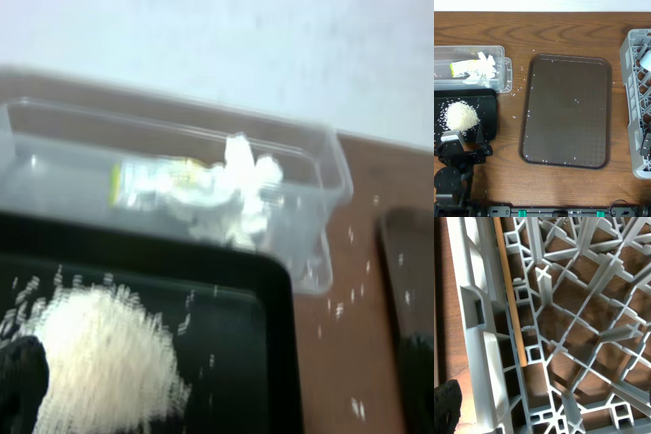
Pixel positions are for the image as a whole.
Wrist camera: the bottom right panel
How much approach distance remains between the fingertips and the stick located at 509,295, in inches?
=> About 5.0in, forward only.
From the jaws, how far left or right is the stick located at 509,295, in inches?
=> Estimate: 1.8in left.
